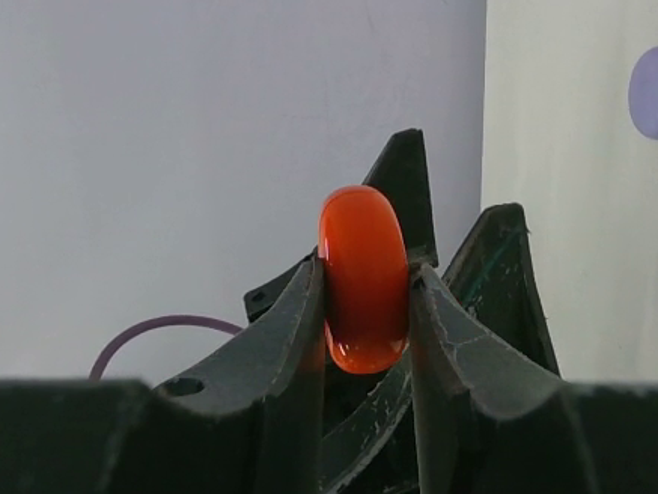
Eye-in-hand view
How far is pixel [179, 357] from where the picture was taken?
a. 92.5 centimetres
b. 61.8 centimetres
a
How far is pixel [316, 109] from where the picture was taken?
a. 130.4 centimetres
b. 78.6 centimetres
b
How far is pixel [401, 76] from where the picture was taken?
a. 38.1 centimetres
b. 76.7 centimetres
b
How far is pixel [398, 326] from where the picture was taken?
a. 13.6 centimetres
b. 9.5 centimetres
a
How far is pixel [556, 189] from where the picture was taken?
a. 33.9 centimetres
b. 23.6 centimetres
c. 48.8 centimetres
c
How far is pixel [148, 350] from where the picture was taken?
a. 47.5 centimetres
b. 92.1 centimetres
b
